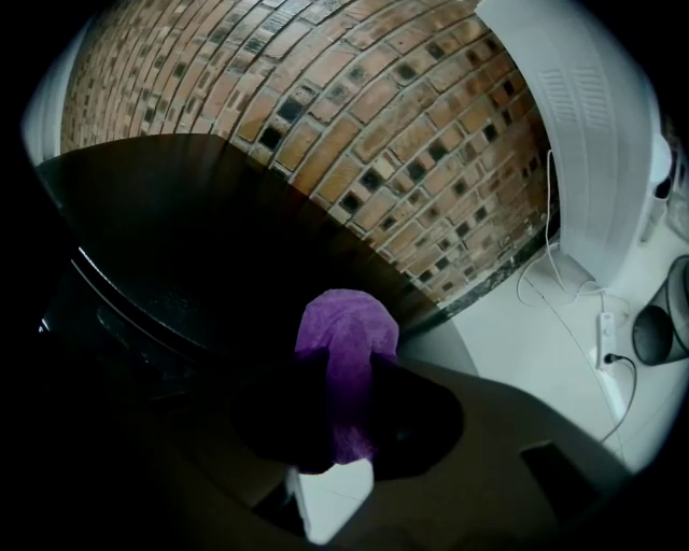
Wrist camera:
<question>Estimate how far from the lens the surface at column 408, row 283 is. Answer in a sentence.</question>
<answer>The distance from the camera to the surface at column 408, row 283 is 515 millimeters.</answer>
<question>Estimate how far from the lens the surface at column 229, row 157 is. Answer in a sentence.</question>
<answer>The distance from the camera to the surface at column 229, row 157 is 240 millimeters.</answer>
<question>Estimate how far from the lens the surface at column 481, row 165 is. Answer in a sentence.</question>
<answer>The distance from the camera to the surface at column 481, row 165 is 312 millimeters.</answer>
